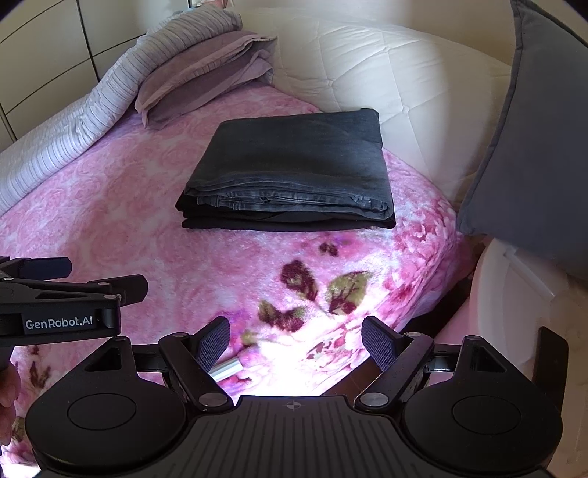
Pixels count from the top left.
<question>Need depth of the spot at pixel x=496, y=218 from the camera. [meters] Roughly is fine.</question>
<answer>0.35 meters</answer>
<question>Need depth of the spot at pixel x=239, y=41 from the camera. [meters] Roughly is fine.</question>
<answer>0.63 meters</answer>
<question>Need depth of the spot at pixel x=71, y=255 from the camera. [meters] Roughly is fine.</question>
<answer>0.41 meters</answer>
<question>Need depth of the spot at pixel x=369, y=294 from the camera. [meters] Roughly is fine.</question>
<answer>0.35 meters</answer>
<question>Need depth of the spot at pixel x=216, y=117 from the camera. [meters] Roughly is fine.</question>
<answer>0.67 meters</answer>
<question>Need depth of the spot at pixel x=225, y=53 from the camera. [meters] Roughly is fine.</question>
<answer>0.63 meters</answer>
